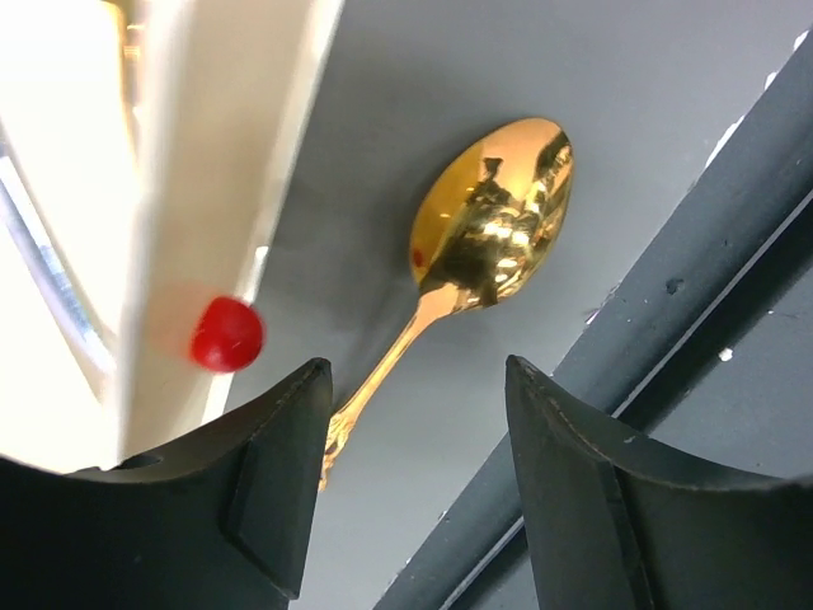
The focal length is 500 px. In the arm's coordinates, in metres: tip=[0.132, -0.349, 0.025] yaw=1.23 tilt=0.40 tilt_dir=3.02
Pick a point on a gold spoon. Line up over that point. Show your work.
Gold spoon: pixel (496, 223)
Spot straight below the gripper: (420, 345)
Error right in the picture: about 0.021 m
Error up in the picture: about 0.046 m
Picture right, in the arm's axes = (cos(yaw), sin(yaw)) = (cos(1.23), sin(1.23)) = (0.334, 0.942)
Picture up, in the arm's axes = (-sin(yaw), cos(yaw)) = (-0.942, 0.334)
Move = error right * picture right + error up * picture up = 0.021 * (0.334, 0.942) + 0.046 * (-0.942, 0.334) = (-0.036, 0.035) m
Target = tip + move = (0.132, -0.349) + (-0.036, 0.035) = (0.096, -0.314) m
Length of the move = sqrt((-0.036)^2 + 0.035^2) = 0.050 m
Lined up already (within 0.02 m)? 0.050 >= 0.02, so no
